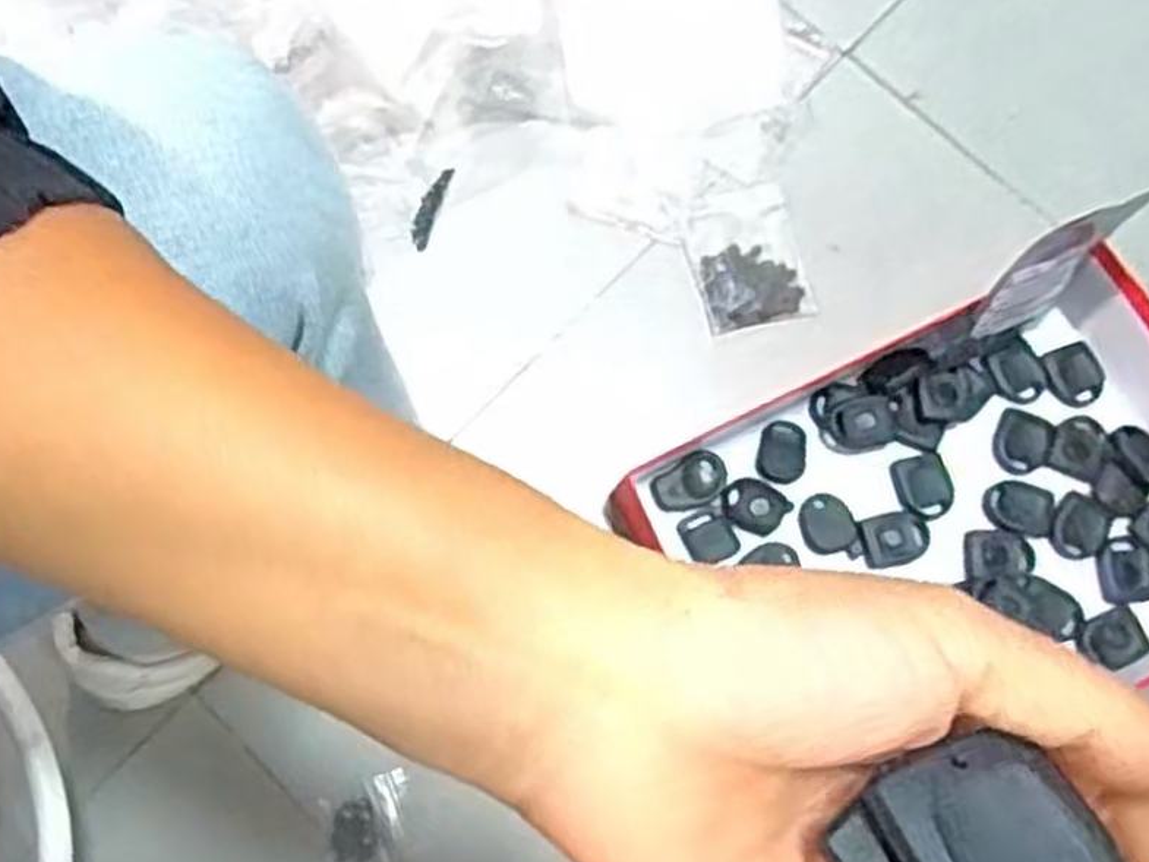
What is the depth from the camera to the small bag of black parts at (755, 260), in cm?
71.2
